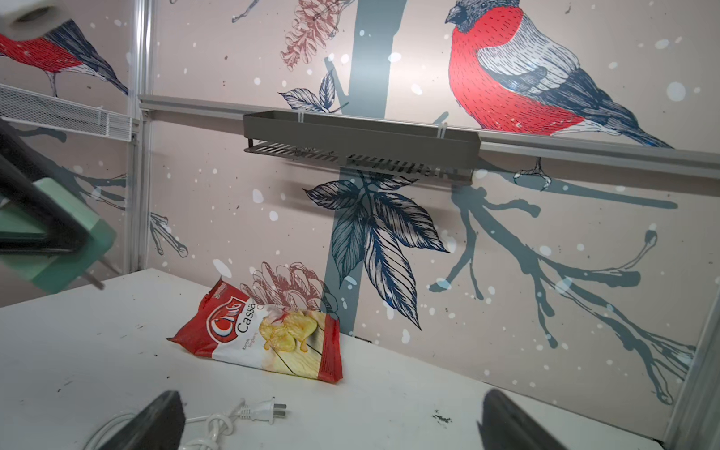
What distance is the surface at <357, 266> from the camera at?
(1) 188.0 cm
(2) 314.8 cm
(3) 67.1 cm
(4) 112.3 cm
3
Of the surface at <107, 161> and the surface at <67, 389>, which sits deeper in the scene?
(1) the surface at <67, 389>
(2) the surface at <107, 161>
2
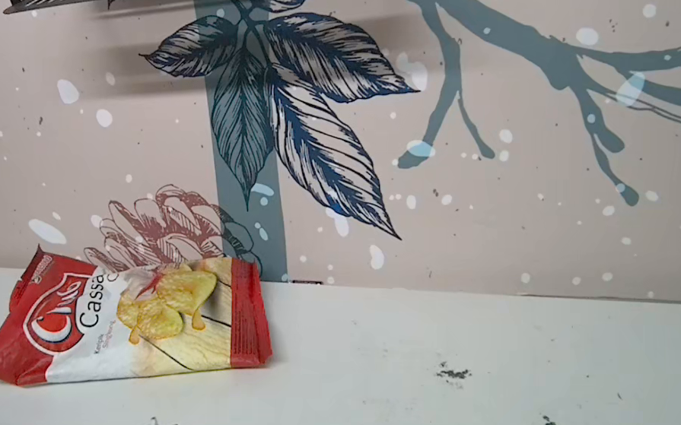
What distance is the surface at <280, 48> from the camera at?
(1) 214.5 cm
(2) 58.8 cm
(3) 30.8 cm
(4) 112.3 cm
2
